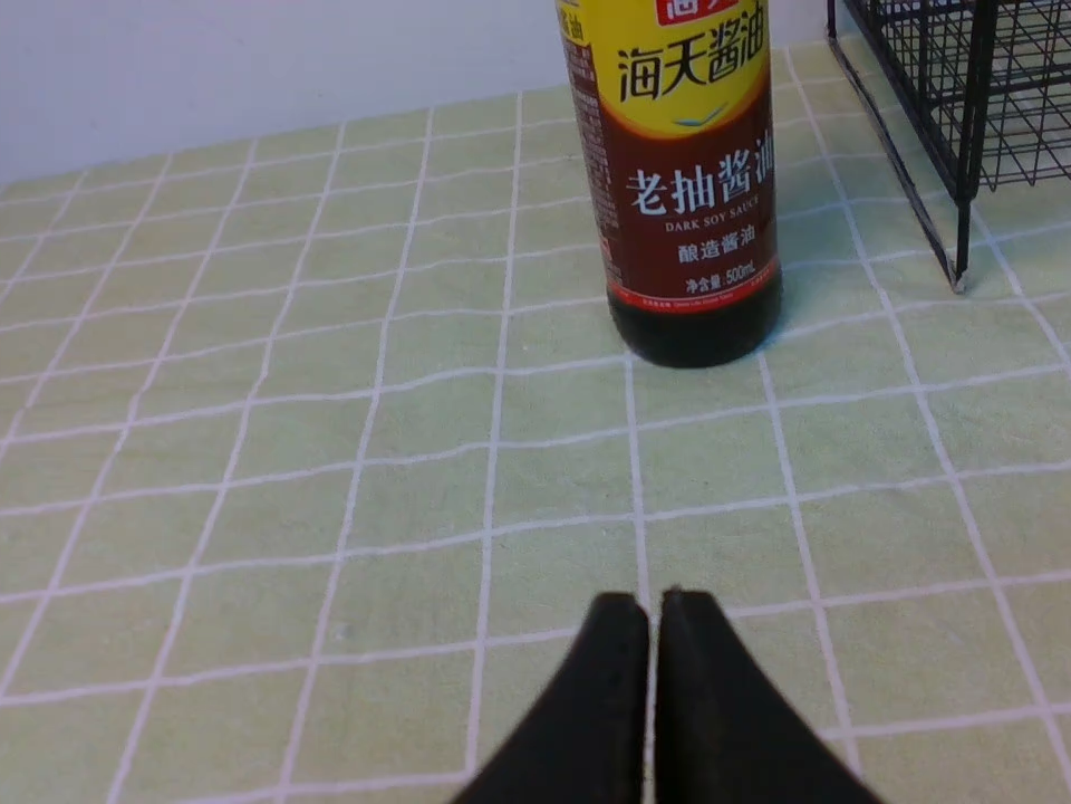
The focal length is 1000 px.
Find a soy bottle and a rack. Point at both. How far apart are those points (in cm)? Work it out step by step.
Soy bottle: at (694, 202), depth ≈ 31.0 cm
Rack: at (961, 169), depth ≈ 34.6 cm
Gap across the image ≈ 9.5 cm
Depth gap = 34.6 − 31.0 = 3.6 cm
Distance = √(gap across the image² + depth gap²) = √(9.5² + 3.6²) = 10.2 cm
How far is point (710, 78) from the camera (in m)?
0.284
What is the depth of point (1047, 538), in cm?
28.5
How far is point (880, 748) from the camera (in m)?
0.246
